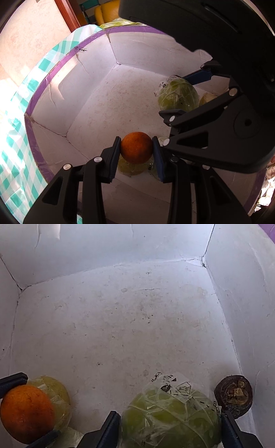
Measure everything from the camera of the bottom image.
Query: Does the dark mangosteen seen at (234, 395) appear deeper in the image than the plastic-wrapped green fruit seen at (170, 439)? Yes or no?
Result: yes
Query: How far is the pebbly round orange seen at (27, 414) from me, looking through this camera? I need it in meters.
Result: around 0.09m
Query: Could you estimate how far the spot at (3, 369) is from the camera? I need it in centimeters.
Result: around 17cm
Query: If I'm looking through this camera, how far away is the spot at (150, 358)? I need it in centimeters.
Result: around 19cm
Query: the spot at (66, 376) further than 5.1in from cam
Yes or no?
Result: yes
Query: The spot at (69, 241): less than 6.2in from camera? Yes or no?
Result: no
